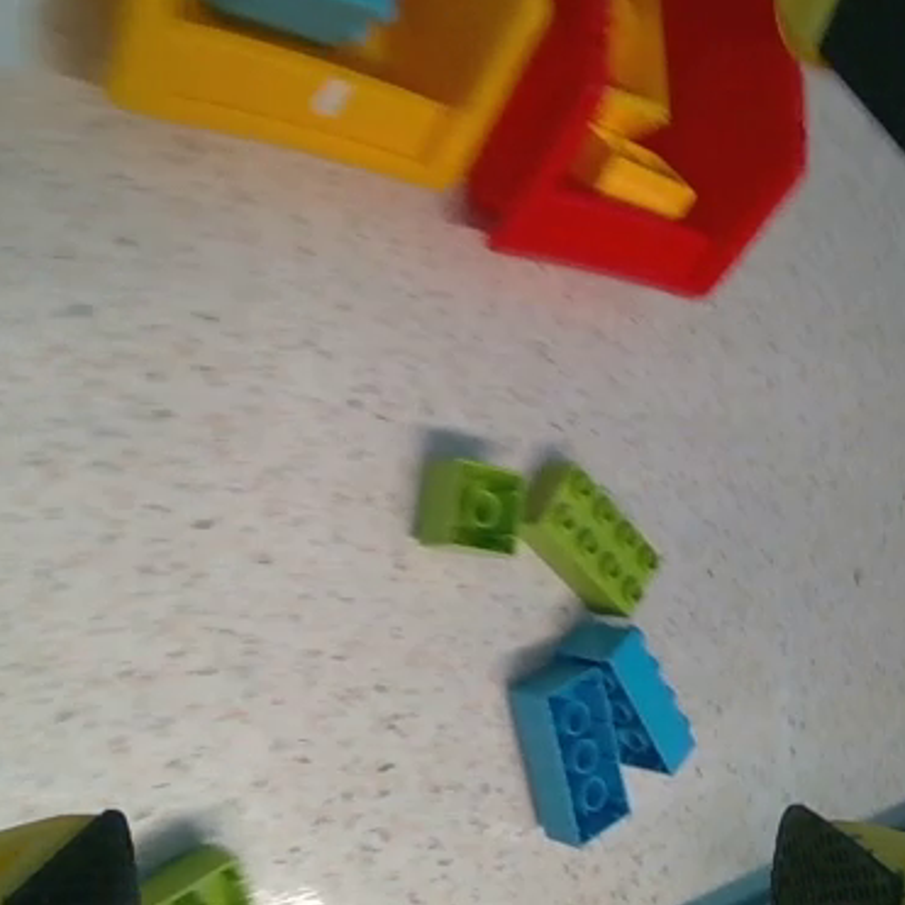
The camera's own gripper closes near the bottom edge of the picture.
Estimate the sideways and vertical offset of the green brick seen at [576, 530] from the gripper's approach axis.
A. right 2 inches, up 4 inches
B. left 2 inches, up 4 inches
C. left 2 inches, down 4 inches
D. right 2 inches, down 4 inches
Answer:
D. right 2 inches, down 4 inches
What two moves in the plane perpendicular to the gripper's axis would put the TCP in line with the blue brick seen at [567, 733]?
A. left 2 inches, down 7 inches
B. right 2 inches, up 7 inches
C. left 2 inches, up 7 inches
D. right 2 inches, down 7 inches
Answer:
D. right 2 inches, down 7 inches
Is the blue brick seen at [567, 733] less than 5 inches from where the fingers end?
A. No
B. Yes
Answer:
A. No
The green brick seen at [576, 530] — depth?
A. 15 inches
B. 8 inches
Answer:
A. 15 inches
